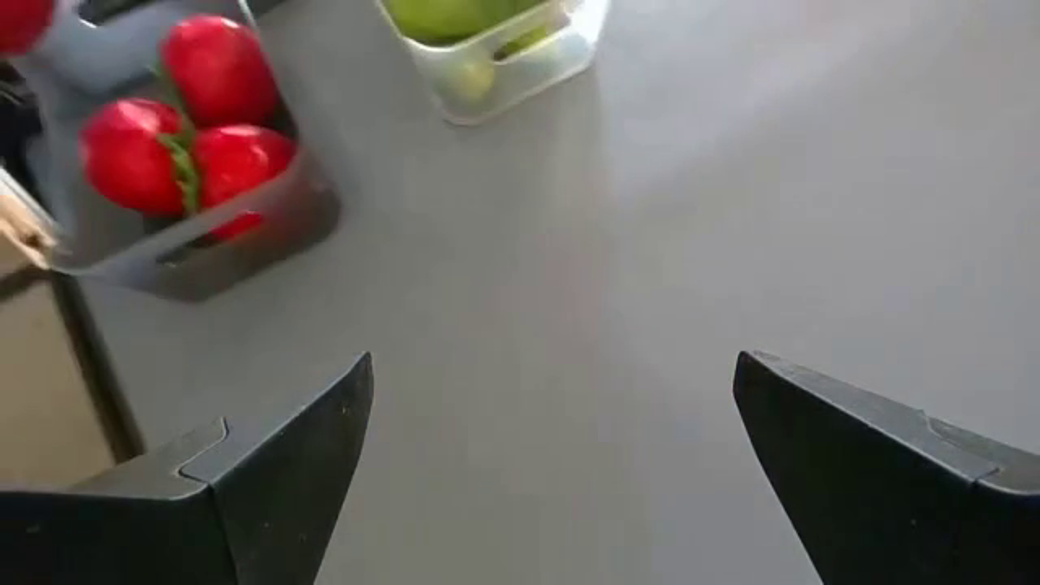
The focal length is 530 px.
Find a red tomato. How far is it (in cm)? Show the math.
Pixel: (215, 62)
Endpoints: (179, 94), (261, 52)
Size in pixels = √((261 − 179)² + (94 − 52)²) = 92 px
Physical size ≈ 5.6 cm
Depth = focal length × physical size ÷ size in pixels = 530 × 5.6 ÷ 92 = 32.3 cm
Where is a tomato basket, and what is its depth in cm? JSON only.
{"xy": [88, 238], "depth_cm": 31.8}
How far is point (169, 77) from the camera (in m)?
0.318
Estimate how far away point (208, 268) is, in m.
0.307
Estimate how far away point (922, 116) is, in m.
0.341
